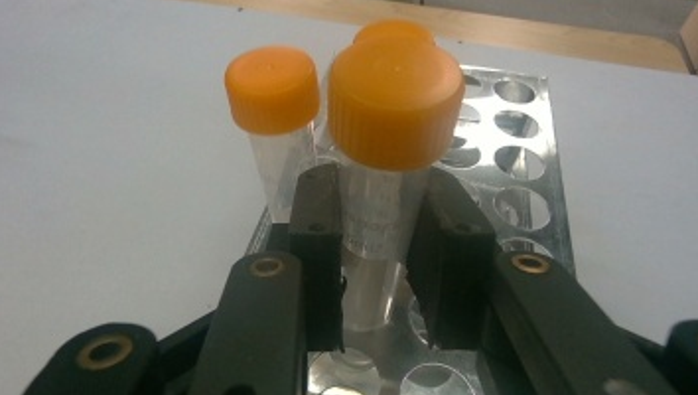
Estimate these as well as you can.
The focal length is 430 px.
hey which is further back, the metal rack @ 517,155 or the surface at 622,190 I think the surface at 622,190.
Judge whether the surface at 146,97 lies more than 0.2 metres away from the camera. Yes.
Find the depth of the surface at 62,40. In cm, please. About 35.4 centimetres.
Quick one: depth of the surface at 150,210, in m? Roughly 0.237 metres.
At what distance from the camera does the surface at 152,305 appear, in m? 0.199 metres, roughly.
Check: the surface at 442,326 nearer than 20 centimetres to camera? Yes.
